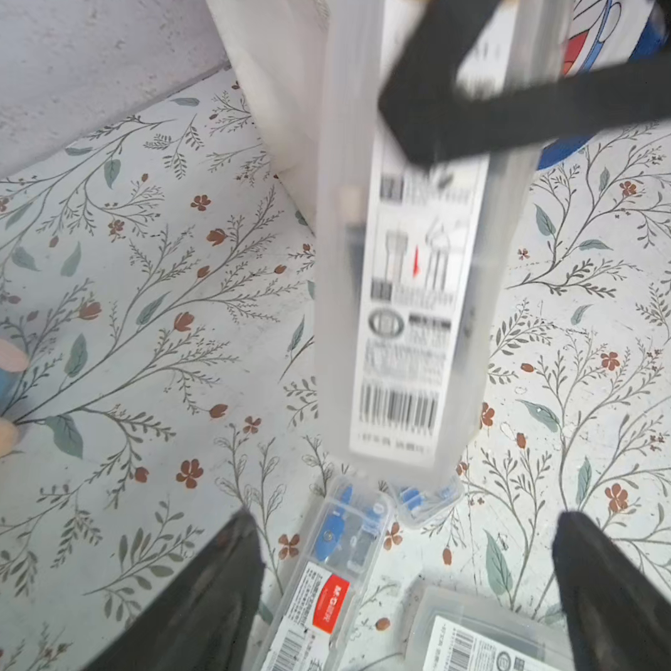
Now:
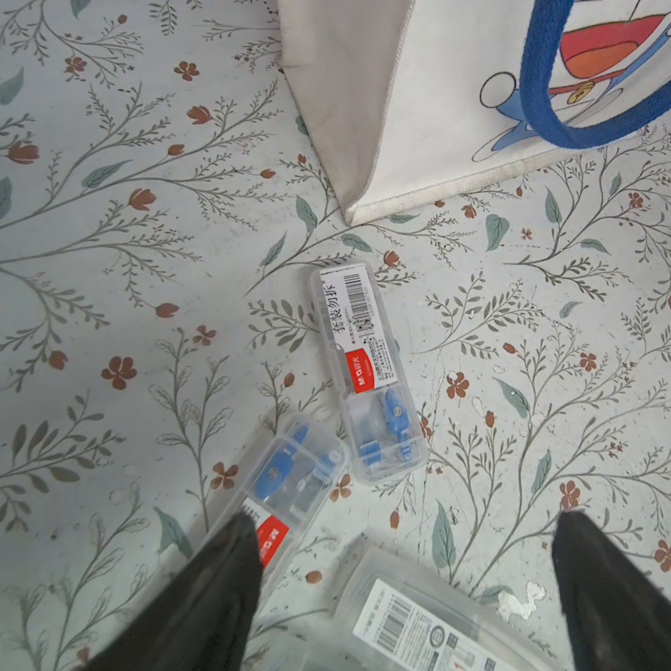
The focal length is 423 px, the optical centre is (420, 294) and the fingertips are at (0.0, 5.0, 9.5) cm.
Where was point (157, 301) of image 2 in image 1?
[209, 404]
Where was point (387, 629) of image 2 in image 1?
[454, 662]
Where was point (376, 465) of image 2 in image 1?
[418, 508]
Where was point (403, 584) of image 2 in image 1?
[462, 617]
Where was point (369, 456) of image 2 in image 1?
[409, 501]
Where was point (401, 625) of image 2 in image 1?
[466, 656]
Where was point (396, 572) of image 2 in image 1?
[454, 606]
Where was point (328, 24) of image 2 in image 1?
[296, 124]
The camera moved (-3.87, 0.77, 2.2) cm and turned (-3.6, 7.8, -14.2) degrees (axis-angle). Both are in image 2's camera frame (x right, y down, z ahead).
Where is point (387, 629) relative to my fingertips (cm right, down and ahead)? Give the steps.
In image 1: (454, 662)
Lens distortion: small, but non-square pixels can throw off triangulation
Depth by eye ≈ 20.6 cm
Right of the camera ≈ -1.5 cm
Down from the camera ≈ 15.3 cm
Offset = (right, down, depth) - fingertips = (-1.5, 15.3, 20.6) - (0.0, 5.0, 9.5) = (-1.5, 10.3, 11.1) cm
If I closed now, would that point be between the fingertips? no
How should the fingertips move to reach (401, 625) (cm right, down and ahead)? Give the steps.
In image 1: (466, 656)
Lens distortion: small, but non-square pixels can throw off triangulation
Depth by eye ≈ 20.8 cm
Right of the camera ≈ -0.9 cm
Down from the camera ≈ 15.3 cm
Offset = (right, down, depth) - fingertips = (-0.9, 15.3, 20.8) - (0.0, 5.0, 9.5) = (-0.9, 10.3, 11.3) cm
If I closed now, would that point be between the fingertips? no
